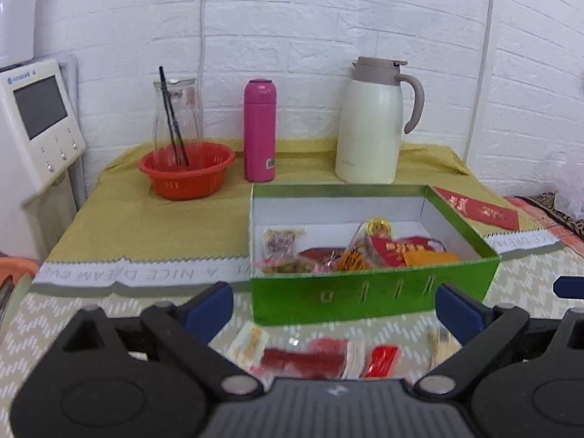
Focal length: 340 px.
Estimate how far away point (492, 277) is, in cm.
36.4
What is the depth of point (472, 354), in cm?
7.0
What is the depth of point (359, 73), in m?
0.618
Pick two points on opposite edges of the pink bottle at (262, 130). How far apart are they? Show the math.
Actual size ~ 6.1 cm
Edges: (243, 130), (275, 131)
Size in the image = sqrt((275 - 243)**2 + (131 - 130)**2) = 32 px
